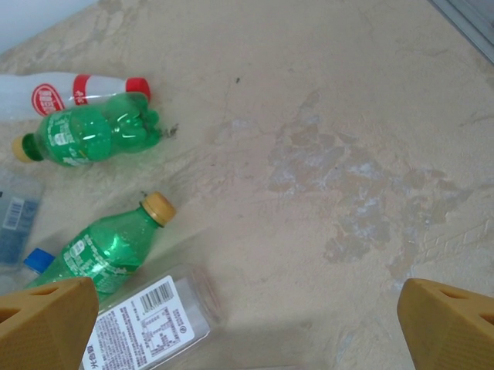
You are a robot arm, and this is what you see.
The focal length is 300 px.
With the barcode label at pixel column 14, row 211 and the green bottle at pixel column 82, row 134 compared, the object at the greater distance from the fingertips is the barcode label.
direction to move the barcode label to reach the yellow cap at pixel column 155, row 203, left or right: right
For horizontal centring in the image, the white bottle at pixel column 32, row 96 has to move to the right.
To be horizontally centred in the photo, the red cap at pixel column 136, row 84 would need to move right.
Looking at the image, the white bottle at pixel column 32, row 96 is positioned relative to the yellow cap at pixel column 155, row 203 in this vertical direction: up.
